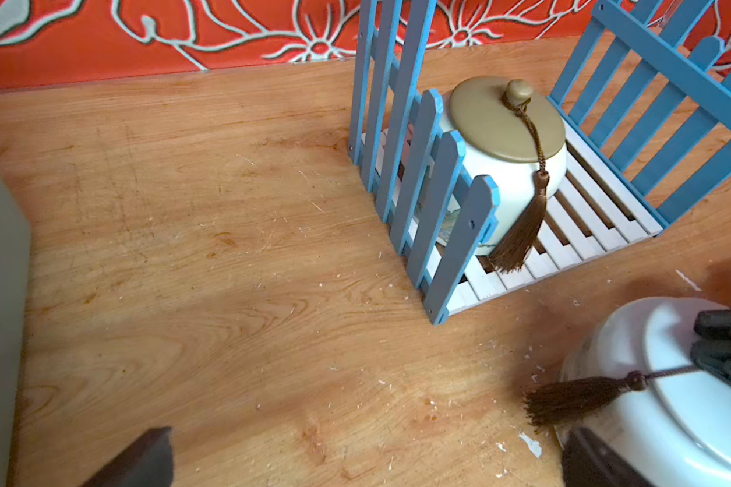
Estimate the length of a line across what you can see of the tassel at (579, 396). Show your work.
True size ≈ 9.6 cm
Edge pixels: (528, 413), (665, 370)
Apparent size = √((665 − 528)² + (413 − 370)²) = 144 px
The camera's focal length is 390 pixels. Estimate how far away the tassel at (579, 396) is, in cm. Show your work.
Distance = focal length × true size / apparent size = 390 × 9.6 / 144 = 26.0 cm
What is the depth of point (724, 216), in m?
0.461
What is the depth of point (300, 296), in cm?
34.1
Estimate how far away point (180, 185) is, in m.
0.390
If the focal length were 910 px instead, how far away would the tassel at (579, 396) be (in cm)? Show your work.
Distance = focal length × true size / apparent size = 910 × 9.6 / 144 = 60.7 cm
